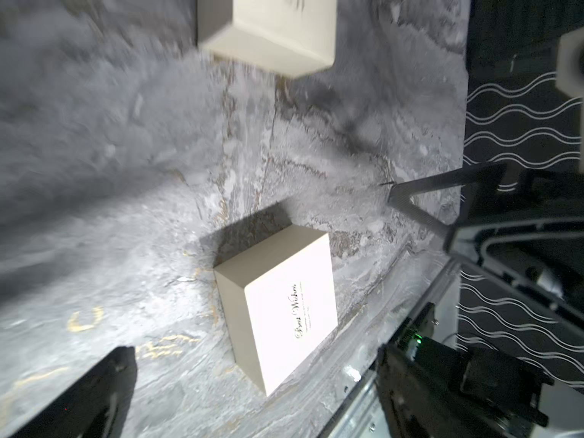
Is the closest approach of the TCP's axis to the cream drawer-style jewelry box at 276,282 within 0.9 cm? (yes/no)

No.

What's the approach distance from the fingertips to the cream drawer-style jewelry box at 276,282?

Roughly 6.2 cm.

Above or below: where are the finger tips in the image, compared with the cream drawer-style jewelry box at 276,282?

Below.

